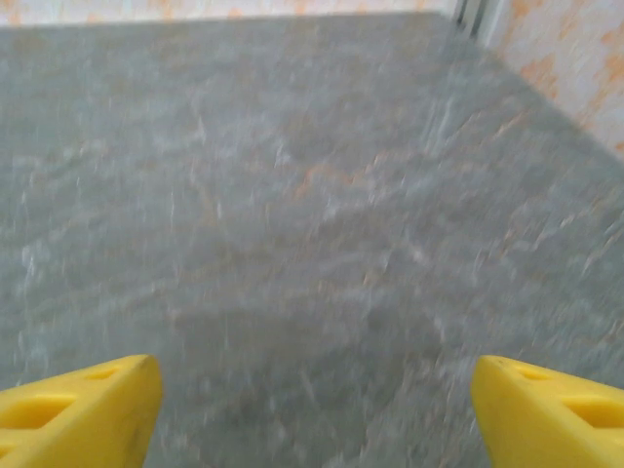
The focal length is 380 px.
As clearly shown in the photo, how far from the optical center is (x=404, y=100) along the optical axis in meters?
0.29

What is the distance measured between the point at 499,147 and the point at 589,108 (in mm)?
149

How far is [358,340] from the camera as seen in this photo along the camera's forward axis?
160 mm

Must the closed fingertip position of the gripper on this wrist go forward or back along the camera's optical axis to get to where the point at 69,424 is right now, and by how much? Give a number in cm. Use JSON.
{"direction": "back", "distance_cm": 3.1}

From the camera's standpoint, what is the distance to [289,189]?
0.22m

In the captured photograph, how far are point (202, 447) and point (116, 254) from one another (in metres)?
0.10

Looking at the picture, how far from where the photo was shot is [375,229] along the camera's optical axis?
0.20 m

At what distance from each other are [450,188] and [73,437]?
21.3cm

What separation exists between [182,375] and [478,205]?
0.579ft

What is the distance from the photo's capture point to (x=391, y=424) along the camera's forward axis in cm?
13.8

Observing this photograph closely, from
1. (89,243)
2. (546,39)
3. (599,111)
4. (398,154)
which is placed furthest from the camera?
(546,39)

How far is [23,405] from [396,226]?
16.9cm

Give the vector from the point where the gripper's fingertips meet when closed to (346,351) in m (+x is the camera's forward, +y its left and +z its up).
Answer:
(0.063, -0.012, -0.014)

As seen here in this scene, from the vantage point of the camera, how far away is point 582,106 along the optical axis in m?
0.34

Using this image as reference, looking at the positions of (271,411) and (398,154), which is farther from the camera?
(398,154)

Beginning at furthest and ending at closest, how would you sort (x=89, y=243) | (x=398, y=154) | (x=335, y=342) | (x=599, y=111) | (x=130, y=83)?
(x=599, y=111) → (x=130, y=83) → (x=398, y=154) → (x=89, y=243) → (x=335, y=342)

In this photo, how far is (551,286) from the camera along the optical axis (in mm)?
182

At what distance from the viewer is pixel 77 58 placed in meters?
0.32

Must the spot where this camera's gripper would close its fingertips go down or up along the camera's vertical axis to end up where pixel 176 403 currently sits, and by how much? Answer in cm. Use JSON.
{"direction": "down", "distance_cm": 2.9}

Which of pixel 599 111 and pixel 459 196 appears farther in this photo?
pixel 599 111

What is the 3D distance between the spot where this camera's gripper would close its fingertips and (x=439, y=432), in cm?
7.3

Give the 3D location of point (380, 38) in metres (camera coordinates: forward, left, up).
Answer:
(0.375, -0.064, 0.190)

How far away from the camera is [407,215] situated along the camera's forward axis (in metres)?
0.21

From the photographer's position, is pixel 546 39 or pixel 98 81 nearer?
pixel 98 81

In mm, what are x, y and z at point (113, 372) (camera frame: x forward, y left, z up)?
(80, 43, -30)

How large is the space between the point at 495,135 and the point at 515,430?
23.7 centimetres

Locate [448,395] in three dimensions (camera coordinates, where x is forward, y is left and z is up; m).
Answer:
(0.146, -0.051, -0.064)
